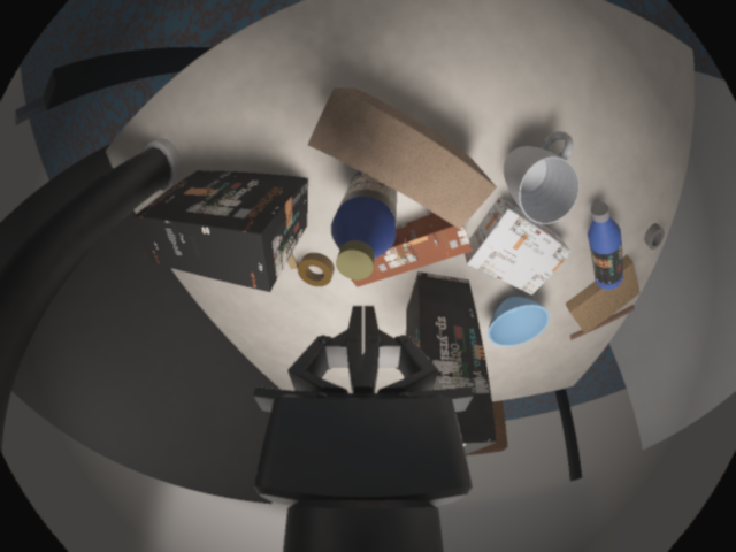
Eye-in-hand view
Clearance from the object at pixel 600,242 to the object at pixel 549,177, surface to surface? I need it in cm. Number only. 8
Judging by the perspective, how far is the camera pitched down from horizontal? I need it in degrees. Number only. 48
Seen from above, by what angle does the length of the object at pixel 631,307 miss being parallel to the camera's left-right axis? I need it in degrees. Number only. 34
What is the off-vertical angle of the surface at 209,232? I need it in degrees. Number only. 89
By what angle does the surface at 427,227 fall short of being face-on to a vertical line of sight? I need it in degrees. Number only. 90
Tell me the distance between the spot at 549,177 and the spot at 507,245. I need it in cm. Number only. 11
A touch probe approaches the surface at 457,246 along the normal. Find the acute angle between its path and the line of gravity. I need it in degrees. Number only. 0
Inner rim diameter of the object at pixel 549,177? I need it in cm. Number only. 8
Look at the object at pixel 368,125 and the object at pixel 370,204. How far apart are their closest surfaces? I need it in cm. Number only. 2
